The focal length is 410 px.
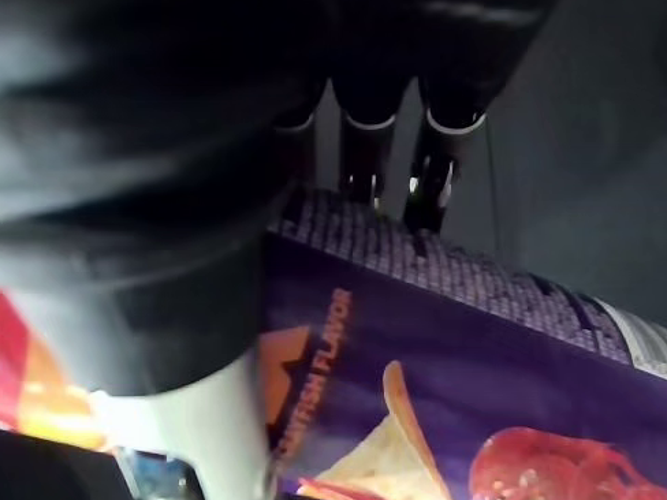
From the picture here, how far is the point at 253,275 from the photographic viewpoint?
0.210ft

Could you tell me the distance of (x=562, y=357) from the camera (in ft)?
0.32

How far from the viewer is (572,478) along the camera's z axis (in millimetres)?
91

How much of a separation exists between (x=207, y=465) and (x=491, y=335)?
64mm

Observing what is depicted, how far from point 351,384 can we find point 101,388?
4.6 centimetres

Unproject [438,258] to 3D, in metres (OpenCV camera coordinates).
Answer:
(0.025, 0.002, 0.102)

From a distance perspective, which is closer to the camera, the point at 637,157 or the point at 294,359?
the point at 294,359

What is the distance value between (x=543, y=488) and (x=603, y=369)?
30mm

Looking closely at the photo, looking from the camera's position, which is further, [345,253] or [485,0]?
[345,253]

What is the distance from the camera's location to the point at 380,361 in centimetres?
8.4

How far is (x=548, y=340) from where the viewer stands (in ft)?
0.32

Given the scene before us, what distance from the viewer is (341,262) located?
0.09 meters

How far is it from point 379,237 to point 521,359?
0.04 metres

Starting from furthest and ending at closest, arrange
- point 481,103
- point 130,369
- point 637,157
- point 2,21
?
point 637,157 → point 481,103 → point 130,369 → point 2,21

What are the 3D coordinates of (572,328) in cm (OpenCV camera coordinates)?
(5.6, 1.9, 10.2)

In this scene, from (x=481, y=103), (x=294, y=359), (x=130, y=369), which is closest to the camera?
(x=130, y=369)

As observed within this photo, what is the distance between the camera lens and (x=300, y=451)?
8.2cm

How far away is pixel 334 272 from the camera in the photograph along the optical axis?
8.7cm

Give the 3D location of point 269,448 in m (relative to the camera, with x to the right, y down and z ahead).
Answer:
(-0.013, 0.041, 0.081)

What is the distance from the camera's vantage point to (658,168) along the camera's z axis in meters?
0.41

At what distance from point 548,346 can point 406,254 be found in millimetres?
37

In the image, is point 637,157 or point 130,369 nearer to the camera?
point 130,369

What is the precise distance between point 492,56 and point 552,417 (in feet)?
0.24
